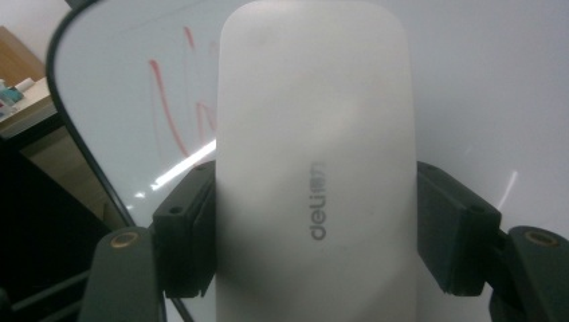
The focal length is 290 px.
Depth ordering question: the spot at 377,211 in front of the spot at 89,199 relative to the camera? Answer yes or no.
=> yes
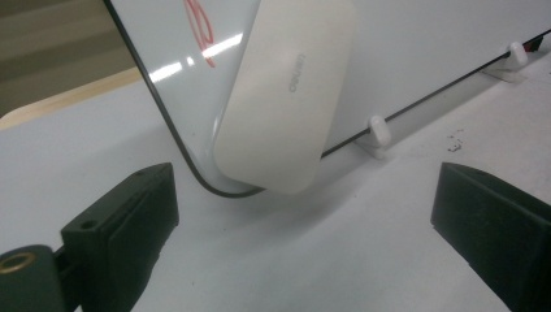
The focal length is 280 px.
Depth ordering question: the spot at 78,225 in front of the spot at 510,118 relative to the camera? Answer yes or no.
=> yes
